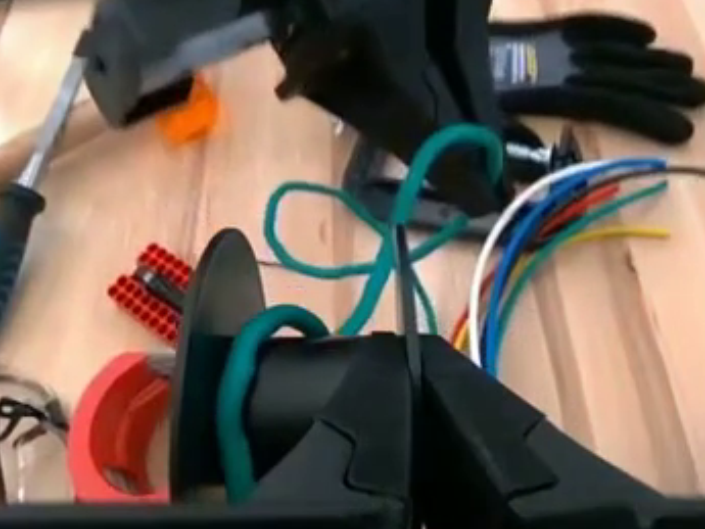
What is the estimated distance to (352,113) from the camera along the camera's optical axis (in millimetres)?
220

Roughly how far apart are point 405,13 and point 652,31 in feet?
1.11

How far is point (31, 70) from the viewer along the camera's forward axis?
1.862 feet

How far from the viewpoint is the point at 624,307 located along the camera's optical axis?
0.37 m

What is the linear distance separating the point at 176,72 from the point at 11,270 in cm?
32.2

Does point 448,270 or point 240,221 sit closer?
point 448,270

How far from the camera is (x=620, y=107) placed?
0.42m

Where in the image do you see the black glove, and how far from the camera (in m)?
[585, 58], 0.448 m

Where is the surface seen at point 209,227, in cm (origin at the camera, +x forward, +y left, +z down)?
(44.8, 9.8, -2.5)

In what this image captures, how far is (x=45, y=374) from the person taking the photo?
40.9 centimetres

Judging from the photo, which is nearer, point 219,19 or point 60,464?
point 219,19

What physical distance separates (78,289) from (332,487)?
0.42 m

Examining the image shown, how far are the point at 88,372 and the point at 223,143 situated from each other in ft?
0.62

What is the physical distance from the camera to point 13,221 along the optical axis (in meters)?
0.43

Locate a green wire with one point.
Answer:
(379,272)

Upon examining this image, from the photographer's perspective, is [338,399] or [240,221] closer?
[338,399]

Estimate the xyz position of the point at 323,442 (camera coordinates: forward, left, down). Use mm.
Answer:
(69, 3, 18)

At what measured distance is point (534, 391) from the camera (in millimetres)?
357

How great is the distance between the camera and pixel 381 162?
442mm
